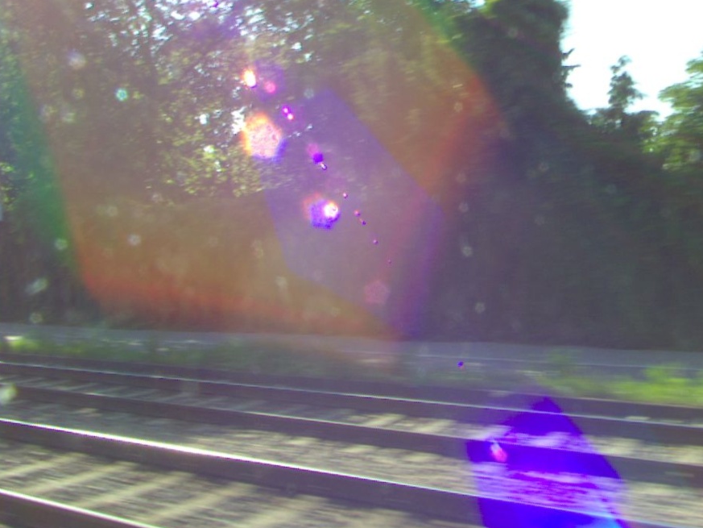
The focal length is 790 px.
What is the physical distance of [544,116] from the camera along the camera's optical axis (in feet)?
48.6

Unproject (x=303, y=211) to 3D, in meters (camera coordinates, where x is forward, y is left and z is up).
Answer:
(17.43, 1.01, 1.09)

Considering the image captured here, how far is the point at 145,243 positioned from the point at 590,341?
1169cm

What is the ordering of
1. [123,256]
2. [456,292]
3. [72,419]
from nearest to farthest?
[72,419] → [456,292] → [123,256]

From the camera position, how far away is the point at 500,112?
48.9ft

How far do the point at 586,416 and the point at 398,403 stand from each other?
2.04m

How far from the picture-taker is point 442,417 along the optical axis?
8368 millimetres

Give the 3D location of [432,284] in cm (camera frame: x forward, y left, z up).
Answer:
(1547, -159, -39)

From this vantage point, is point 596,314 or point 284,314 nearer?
point 596,314

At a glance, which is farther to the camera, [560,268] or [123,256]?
[123,256]

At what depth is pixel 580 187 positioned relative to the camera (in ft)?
45.3

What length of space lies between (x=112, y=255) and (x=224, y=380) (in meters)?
10.7

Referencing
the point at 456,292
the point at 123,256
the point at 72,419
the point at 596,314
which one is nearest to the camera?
the point at 72,419

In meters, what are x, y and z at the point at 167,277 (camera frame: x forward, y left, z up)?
(19.84, 4.53, -0.34)

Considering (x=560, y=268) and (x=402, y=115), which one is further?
(x=402, y=115)

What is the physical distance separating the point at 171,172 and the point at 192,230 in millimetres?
7778

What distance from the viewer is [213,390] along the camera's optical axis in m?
10.4

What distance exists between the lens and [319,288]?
17344mm

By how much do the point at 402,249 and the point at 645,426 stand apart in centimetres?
855

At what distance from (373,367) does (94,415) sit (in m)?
3.76

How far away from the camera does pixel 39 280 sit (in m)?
22.7

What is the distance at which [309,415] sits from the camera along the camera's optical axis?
9.04 meters

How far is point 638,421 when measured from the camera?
786 centimetres
